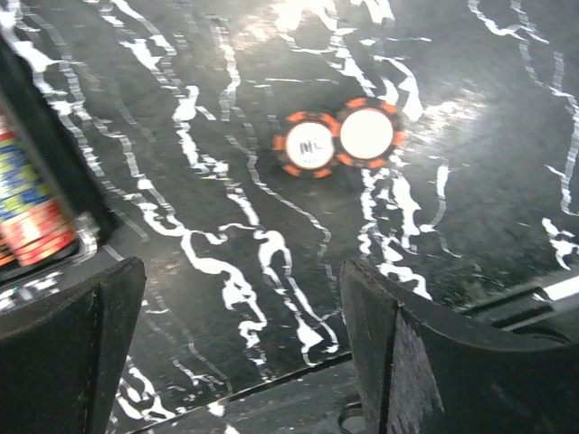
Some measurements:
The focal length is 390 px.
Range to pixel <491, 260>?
Approx. 25.0 centimetres
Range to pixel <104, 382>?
Approx. 11.2 centimetres
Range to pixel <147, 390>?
Approx. 31.7 centimetres
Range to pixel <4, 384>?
Approx. 6.6 centimetres
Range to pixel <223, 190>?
Approx. 24.8 centimetres
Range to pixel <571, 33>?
Approx. 20.4 centimetres
